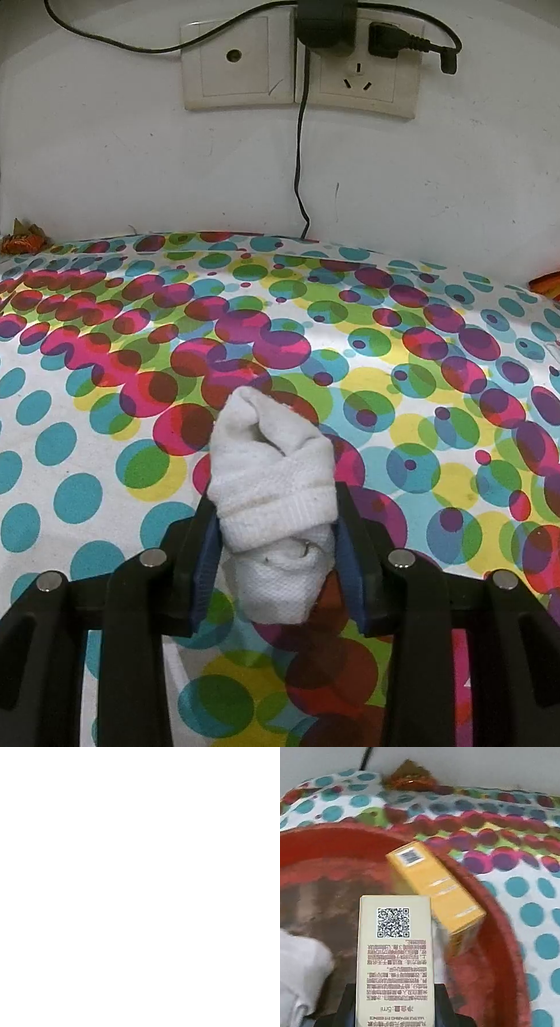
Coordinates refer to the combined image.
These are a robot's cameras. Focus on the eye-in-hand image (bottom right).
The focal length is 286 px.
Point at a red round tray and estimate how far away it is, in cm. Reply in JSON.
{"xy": [513, 976], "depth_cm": 18.0}
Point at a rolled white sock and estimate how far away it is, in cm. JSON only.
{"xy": [286, 981], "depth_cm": 17.4}
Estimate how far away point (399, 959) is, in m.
0.105
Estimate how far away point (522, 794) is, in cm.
35.1
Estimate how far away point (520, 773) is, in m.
0.337
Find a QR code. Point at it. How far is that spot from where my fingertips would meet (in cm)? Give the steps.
Where the fingertips would meet: at (394, 994), depth ≈ 13.1 cm
QR code: at (393, 922), depth ≈ 11.1 cm
Ahead = object depth - fingertip depth = 11.1 - 13.1 = -2.0 cm
Right of the fingertips ≈ -0.1 cm
Down from the fingertips ≈ -3.4 cm
Straight-line distance = √(ahead² + right² + down²) = √((-2.0)² + (-0.1)² + (-3.4)²) = 3.9 cm
